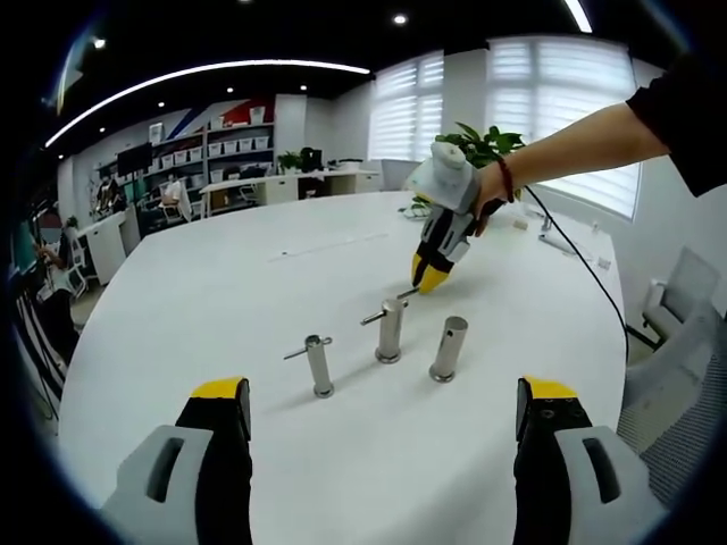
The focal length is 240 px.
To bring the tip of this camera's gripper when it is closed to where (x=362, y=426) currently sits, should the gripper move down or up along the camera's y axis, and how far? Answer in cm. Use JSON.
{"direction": "down", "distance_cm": 6.0}

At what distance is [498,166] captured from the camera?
0.817 ft

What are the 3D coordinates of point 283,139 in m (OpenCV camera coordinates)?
(-2.034, -2.957, 4.277)

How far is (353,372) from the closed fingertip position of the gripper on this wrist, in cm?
10.7

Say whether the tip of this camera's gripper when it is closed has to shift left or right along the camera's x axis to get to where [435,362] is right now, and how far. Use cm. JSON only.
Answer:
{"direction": "right", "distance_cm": 4.9}

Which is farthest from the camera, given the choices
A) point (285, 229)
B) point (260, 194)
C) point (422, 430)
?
point (260, 194)

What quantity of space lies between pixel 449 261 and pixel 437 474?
248mm

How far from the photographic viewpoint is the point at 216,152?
11.314 feet

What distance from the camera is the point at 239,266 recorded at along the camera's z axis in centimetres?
40.3

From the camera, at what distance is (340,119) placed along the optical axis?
15.310 ft

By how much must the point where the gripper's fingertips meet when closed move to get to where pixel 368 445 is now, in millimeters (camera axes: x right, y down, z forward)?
(-11, 68, 32)

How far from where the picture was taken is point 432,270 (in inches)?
12.49

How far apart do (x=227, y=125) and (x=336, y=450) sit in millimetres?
5534

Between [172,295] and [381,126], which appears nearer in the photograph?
[172,295]

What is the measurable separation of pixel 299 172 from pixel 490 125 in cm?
259.2

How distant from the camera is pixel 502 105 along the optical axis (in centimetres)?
185.8

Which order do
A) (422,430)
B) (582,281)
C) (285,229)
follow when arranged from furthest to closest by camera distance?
(285,229) → (582,281) → (422,430)

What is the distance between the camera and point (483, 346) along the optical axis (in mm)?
248

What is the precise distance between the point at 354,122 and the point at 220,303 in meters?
5.101

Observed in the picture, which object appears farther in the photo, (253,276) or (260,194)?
(260,194)

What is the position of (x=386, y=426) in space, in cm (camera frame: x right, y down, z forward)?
(0.7, 11.9, 16.5)

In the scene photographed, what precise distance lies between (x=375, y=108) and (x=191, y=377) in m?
4.739

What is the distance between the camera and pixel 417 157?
3.191m

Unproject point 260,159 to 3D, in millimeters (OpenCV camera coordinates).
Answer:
(-2412, -2407, 4103)

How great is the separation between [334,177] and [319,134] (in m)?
2.218

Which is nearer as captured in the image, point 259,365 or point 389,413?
point 389,413

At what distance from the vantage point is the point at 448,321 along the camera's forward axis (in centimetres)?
18.8
